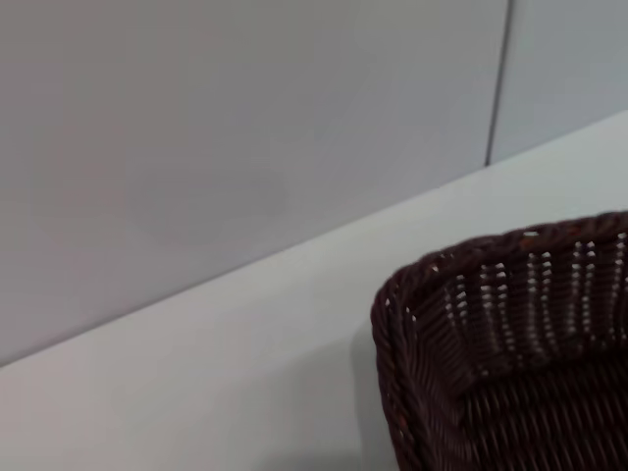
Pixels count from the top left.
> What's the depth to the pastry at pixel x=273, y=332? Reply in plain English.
I don't see the pastry anywhere in the frame.
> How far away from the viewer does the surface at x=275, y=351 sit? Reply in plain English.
430mm.
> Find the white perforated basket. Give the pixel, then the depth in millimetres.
I can't see the white perforated basket here.
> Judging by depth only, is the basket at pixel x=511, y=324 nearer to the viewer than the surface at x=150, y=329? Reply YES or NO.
YES.
